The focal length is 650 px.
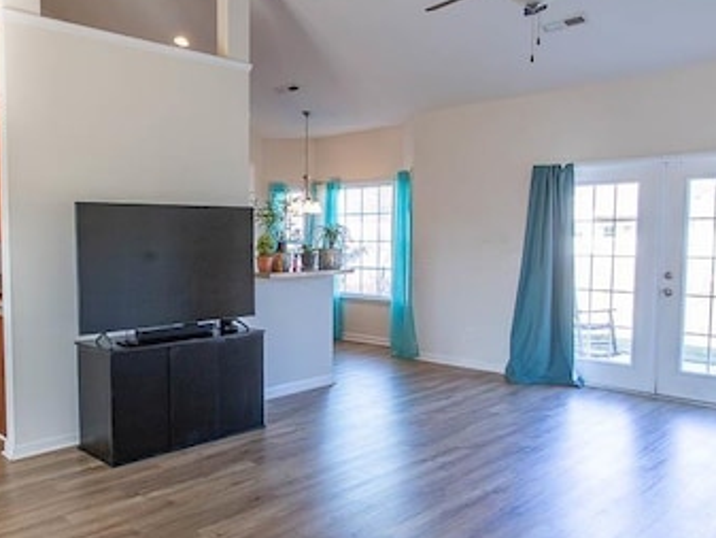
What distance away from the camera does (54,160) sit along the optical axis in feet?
13.6

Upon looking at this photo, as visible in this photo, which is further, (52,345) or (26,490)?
(52,345)

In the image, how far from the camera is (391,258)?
8.70 m

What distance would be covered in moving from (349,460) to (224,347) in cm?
119

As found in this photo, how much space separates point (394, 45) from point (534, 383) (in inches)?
140

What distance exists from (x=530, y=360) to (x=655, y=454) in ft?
7.16

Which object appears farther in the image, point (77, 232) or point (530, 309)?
point (530, 309)

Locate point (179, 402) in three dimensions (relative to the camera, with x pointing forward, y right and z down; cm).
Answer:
(437, -124, 93)

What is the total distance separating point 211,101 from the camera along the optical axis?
513 cm

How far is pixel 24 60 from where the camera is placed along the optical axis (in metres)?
3.96

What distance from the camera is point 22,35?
13.0 ft

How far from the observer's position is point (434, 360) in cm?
788

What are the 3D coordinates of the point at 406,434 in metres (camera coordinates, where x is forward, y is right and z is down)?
(4.98, 0.33, 1.24)

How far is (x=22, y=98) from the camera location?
13.0 feet

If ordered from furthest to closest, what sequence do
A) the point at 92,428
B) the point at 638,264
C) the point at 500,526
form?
the point at 638,264
the point at 92,428
the point at 500,526

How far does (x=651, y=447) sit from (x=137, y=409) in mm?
3563

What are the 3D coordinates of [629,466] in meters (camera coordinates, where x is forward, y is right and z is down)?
(4.54, 1.70, 1.28)

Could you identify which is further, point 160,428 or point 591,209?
point 591,209

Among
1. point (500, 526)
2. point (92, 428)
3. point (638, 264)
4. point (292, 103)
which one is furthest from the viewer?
point (292, 103)

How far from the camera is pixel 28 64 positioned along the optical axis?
13.1 ft

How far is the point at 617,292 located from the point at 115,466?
493 cm

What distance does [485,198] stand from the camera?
747 cm

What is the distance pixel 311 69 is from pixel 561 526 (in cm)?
515
